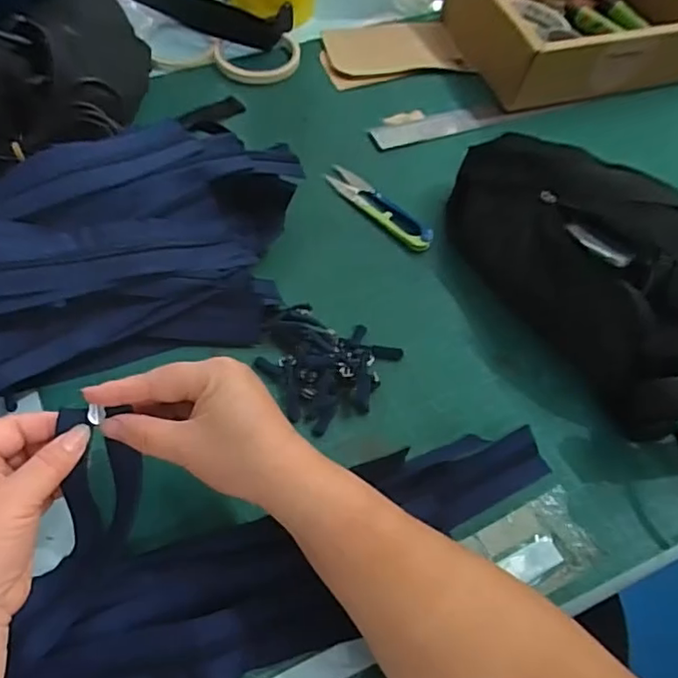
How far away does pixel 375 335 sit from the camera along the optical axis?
1.589 feet

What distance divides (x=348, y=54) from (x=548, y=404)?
0.437 m

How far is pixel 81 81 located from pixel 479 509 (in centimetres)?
45.9

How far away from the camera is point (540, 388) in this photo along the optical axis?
0.472 metres

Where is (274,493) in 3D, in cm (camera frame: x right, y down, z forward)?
(-3.4, 8.3, 30.6)

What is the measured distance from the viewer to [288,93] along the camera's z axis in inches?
24.85

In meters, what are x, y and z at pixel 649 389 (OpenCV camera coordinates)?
(0.213, 0.037, 0.439)

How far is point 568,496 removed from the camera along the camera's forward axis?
1.417 ft

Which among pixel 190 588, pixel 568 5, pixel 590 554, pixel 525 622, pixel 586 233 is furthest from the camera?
pixel 568 5

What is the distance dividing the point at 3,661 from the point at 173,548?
10.9 cm

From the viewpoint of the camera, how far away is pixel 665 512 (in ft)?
1.427

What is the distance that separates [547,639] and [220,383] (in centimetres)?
21.6

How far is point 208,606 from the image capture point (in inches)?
13.02

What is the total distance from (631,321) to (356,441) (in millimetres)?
206

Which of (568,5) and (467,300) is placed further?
(568,5)

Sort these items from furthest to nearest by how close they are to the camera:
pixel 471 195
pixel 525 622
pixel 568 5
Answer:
pixel 568 5
pixel 471 195
pixel 525 622

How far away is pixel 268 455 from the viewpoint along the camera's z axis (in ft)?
1.006

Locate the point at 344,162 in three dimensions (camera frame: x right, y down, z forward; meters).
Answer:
(0.003, -0.166, 0.593)

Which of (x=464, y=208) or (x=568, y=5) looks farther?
(x=568, y=5)

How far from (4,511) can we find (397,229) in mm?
390

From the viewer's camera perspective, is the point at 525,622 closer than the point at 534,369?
Yes

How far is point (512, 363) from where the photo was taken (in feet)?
1.582

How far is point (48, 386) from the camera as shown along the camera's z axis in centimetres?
41.6
